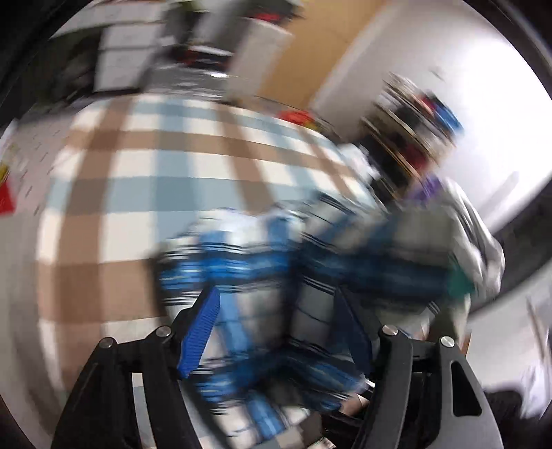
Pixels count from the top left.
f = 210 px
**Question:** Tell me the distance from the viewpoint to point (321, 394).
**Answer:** Around 140 millimetres.

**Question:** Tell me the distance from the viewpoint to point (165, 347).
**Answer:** Around 65 millimetres.

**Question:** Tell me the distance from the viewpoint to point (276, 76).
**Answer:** Around 1552 millimetres.

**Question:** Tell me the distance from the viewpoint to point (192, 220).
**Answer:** Around 235 millimetres.

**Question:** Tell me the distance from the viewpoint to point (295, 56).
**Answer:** Around 1399 millimetres.

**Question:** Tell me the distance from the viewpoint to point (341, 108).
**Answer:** Around 1816 millimetres.

